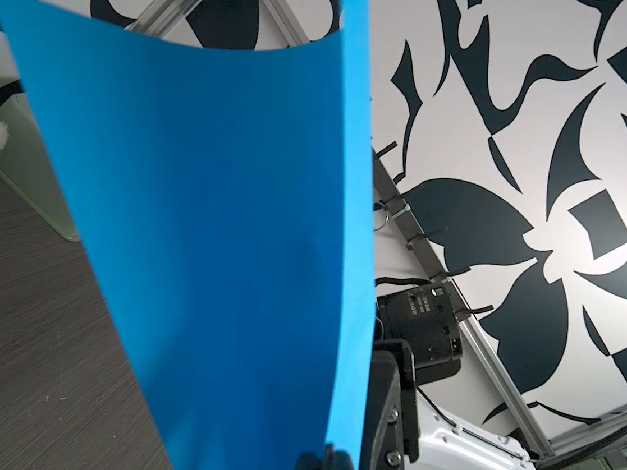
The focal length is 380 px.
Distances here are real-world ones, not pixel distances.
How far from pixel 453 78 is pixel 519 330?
430mm

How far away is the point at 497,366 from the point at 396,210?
0.331 meters

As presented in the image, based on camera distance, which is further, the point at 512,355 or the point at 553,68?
the point at 512,355

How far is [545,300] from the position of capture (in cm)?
65.8

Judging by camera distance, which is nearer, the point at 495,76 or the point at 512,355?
the point at 495,76

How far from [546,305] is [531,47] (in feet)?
1.319

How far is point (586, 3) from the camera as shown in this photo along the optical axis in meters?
0.581

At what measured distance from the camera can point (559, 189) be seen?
0.627 meters

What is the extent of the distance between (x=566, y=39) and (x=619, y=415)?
61.5cm

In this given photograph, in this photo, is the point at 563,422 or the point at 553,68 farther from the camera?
the point at 563,422

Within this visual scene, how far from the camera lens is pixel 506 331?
0.681 meters

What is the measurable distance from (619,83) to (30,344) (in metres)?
0.904

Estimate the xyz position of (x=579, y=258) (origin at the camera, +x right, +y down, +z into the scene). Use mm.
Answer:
(453, 39, 636)

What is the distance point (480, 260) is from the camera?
0.670m

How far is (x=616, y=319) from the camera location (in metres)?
0.639

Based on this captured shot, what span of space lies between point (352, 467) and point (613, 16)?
74.7 centimetres

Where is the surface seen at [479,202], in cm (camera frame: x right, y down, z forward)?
(28.8, -5.2, 65.6)

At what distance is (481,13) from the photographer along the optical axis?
61.3 cm

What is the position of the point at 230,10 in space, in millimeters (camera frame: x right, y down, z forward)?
(-145, -366, 686)

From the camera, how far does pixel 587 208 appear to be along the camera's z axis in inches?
24.52

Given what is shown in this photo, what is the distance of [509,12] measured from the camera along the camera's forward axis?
60.4 cm
